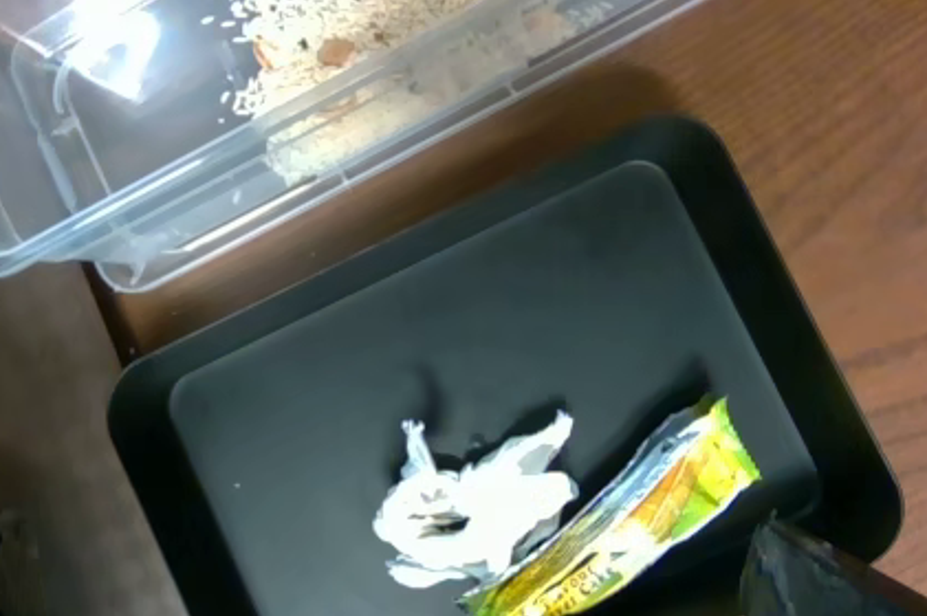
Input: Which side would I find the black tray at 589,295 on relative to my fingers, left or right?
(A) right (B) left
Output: (A)
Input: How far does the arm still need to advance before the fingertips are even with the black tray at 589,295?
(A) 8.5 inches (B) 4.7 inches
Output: (A)
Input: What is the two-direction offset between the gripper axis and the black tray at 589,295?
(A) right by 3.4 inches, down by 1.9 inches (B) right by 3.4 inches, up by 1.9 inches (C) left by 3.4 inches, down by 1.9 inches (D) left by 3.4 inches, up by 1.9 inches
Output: (A)
